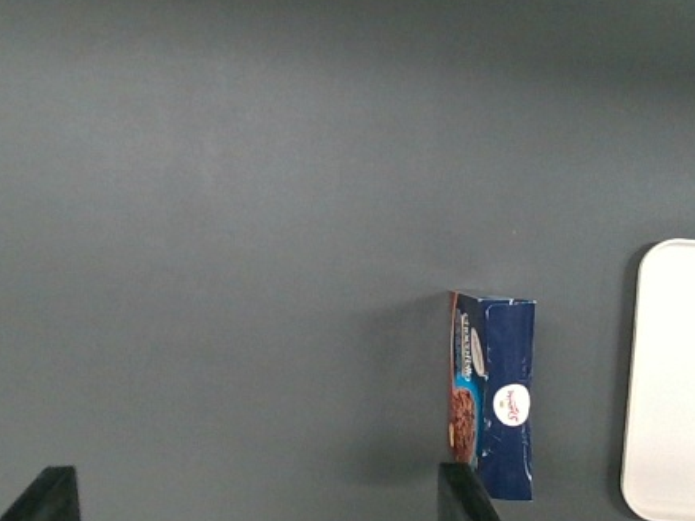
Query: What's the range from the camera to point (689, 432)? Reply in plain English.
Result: Maybe 57.6 cm.
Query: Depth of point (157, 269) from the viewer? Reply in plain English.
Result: The camera is 55.7 cm from point (157, 269).
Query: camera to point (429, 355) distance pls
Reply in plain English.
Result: Depth: 58.0 cm.
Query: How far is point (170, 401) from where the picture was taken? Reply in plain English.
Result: About 56.5 cm.
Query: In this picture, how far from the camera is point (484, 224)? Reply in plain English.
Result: 57.4 cm, roughly.
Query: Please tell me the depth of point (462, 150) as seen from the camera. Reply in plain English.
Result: Depth: 56.9 cm.
